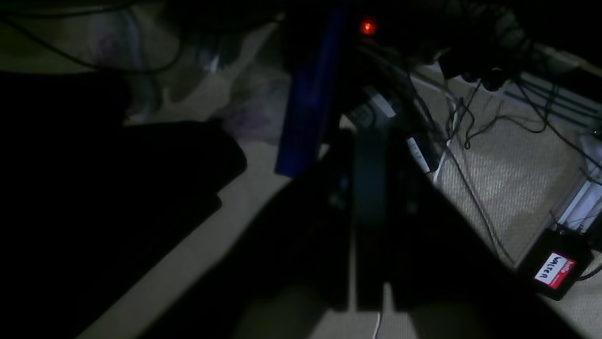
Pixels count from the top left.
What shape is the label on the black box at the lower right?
Roughly rectangular.

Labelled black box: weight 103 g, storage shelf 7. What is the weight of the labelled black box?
103 g.

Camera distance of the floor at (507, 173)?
About 0.860 m.

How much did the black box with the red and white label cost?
Can't tell from the photo.

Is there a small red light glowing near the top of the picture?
Yes, there is.

